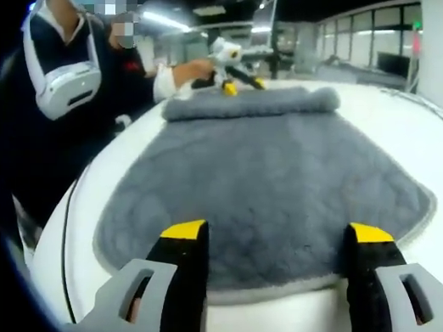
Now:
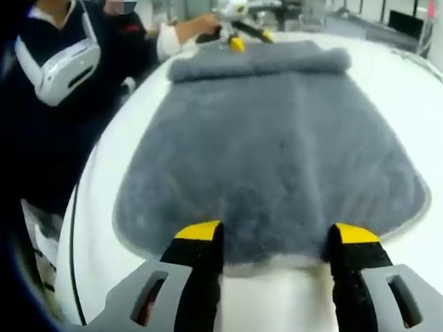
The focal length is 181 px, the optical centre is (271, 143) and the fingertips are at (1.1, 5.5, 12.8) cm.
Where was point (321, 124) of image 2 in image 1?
[314, 156]
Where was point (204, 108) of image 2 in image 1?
[197, 145]
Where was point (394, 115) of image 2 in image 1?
[389, 144]
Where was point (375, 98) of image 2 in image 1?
[367, 132]
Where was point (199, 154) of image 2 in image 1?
[191, 184]
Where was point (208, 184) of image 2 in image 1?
[198, 211]
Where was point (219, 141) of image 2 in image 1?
[211, 174]
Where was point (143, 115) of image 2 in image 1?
[135, 147]
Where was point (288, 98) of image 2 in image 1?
[280, 135]
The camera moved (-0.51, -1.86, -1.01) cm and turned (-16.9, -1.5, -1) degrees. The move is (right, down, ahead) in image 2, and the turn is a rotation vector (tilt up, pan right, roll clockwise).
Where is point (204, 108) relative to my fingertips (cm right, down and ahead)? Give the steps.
Same point in image 1: (197, 145)
Lens distortion: too large to triangulate
Estimated depth ~ 22.0 cm
Right of the camera ~ -8.6 cm
Down from the camera ~ -4.6 cm
From the fingertips = (right, down, depth) - fingertips = (-8.6, -4.6, 22.0) - (1.1, 5.5, 12.8) = (-9.7, -10.1, 9.2) cm
If I closed now, would that point be between the fingertips? no
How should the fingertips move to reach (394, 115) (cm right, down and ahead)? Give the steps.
Same point in image 1: (389, 144)
Lens distortion: too large to triangulate
Estimated depth ~ 22.3 cm
Right of the camera ~ 18.4 cm
Down from the camera ~ -4.2 cm
From the fingertips = (right, down, depth) - fingertips = (18.4, -4.2, 22.3) - (1.1, 5.5, 12.8) = (17.3, -9.7, 9.5) cm
If I closed now, would that point be between the fingertips? no
